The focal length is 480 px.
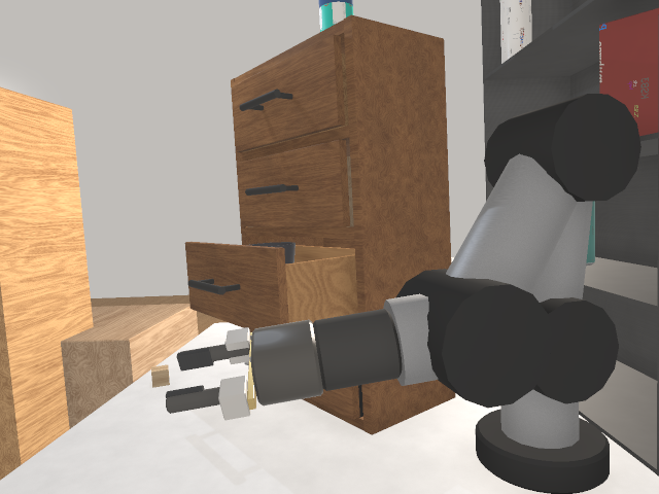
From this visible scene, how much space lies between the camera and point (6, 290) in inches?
63.83

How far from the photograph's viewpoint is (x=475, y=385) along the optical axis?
0.408 metres

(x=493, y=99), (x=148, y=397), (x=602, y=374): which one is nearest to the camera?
(x=602, y=374)

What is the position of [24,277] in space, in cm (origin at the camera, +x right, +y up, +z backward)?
(-108.3, -10.8, -170.3)

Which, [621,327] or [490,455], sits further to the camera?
[621,327]

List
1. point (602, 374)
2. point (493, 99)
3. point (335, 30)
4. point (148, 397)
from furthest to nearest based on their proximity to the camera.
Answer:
point (493, 99) > point (148, 397) > point (335, 30) > point (602, 374)

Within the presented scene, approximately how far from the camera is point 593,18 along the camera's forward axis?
638mm

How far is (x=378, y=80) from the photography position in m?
0.625

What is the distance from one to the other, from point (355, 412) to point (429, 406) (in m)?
0.127

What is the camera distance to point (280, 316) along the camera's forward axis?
57.3 cm

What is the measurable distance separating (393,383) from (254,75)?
1.700ft

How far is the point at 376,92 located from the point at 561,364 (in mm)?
390

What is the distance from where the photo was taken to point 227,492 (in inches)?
20.78

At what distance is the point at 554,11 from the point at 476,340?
819 mm

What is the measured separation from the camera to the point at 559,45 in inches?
29.53

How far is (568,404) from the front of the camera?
514mm

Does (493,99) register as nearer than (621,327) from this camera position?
No

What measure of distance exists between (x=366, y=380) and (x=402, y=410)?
267 millimetres

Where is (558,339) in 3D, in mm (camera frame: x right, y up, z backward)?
(231, -93, -484)

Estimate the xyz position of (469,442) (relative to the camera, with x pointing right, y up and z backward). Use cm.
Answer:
(17.7, -24.7, -60.8)

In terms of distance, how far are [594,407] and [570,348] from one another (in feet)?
0.841

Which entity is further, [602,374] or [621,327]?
[621,327]

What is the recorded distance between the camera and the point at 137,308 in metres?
2.467
